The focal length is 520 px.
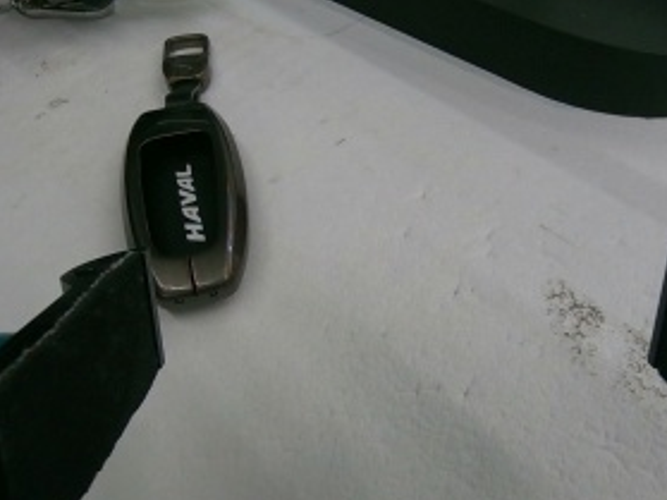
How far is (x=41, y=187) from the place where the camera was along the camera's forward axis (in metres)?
0.198

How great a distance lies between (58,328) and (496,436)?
0.370 feet

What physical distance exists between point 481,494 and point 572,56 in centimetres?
17.0

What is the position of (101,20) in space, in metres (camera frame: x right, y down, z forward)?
(-0.121, -0.120, 0.272)

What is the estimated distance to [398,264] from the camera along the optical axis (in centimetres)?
17.1

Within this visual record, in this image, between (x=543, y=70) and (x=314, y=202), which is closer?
(x=314, y=202)

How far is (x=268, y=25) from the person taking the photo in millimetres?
265

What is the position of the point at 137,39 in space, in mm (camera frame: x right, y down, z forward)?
(-97, -105, 259)

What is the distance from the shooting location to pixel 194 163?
18.5cm

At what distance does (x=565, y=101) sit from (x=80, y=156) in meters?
0.203

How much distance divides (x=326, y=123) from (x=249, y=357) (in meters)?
0.108

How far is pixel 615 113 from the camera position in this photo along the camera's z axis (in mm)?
215

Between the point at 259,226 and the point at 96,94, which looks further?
the point at 96,94

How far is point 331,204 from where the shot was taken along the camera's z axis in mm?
189

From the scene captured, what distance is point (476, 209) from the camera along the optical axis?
0.185m

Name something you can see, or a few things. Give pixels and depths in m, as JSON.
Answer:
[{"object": "HAVAL car key", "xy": [187, 204], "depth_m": 0.177}]

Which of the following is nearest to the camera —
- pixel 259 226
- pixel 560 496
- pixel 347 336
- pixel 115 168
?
pixel 560 496

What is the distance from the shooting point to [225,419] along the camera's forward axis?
142mm
